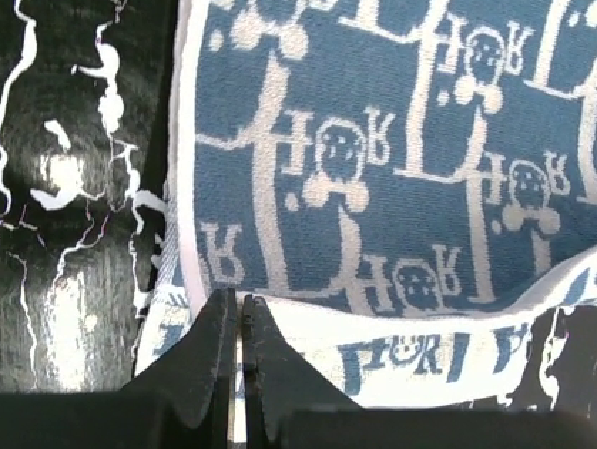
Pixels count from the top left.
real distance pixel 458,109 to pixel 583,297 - 10.3 cm
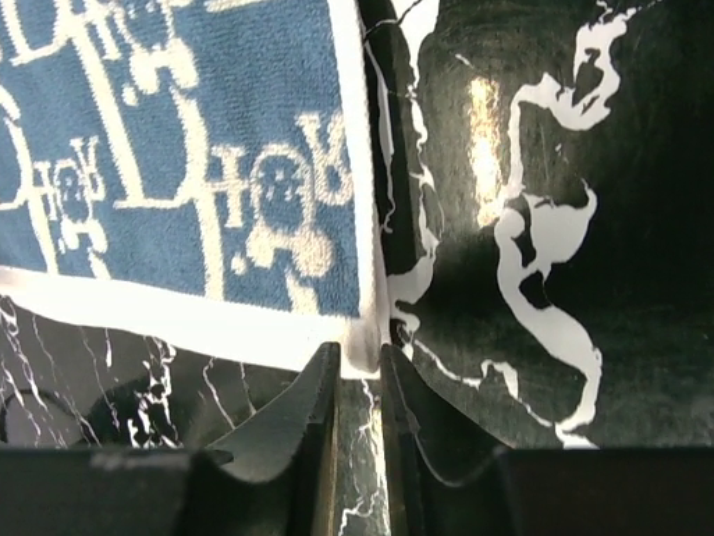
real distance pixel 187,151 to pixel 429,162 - 8.1 cm
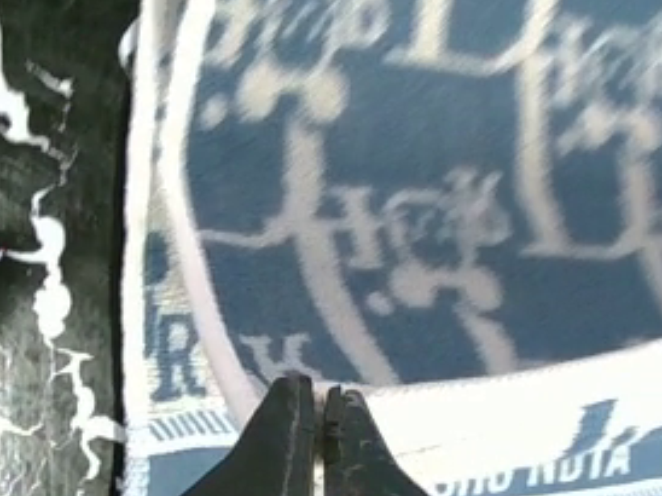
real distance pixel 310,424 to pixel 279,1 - 13.9 cm
